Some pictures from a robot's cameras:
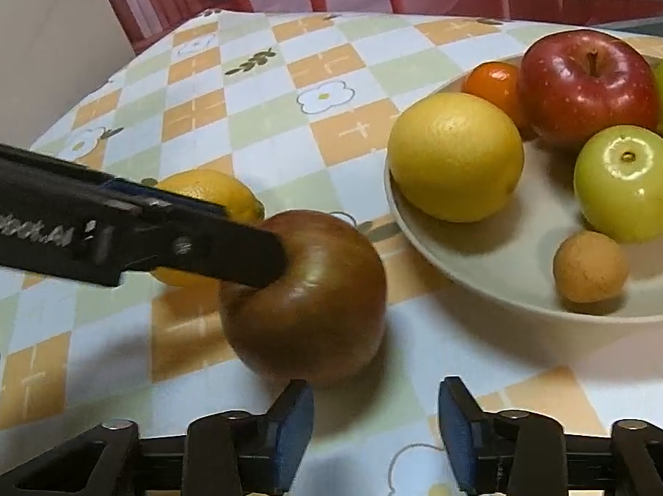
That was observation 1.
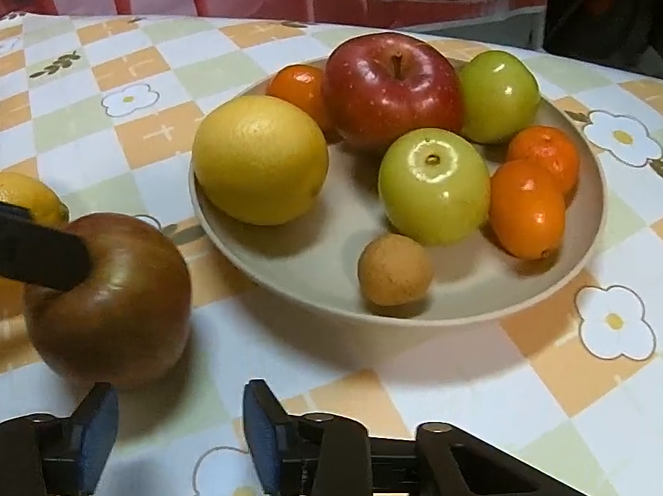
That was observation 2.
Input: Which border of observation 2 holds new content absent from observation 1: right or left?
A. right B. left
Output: A.
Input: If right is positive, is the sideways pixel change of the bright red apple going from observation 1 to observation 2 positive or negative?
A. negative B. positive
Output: A.
